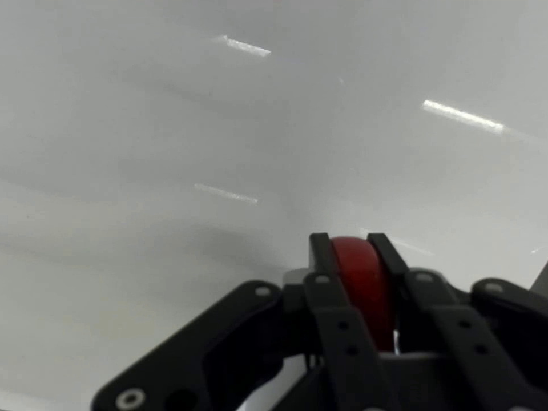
Depth to pixel 96,27, please. -> Around 19.7 centimetres.
What's the distance to pixel 166,303 from the camera position? -> About 26.1 centimetres from the camera.
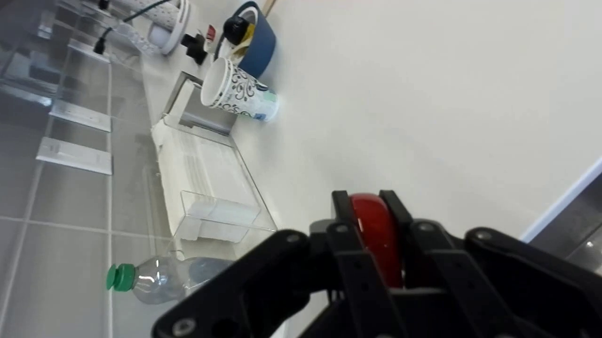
Depth to pixel 122,251, please. -> Around 54.3 centimetres.
What's the distance to pixel 240,176 from the camera position? -> About 67.5 centimetres from the camera.
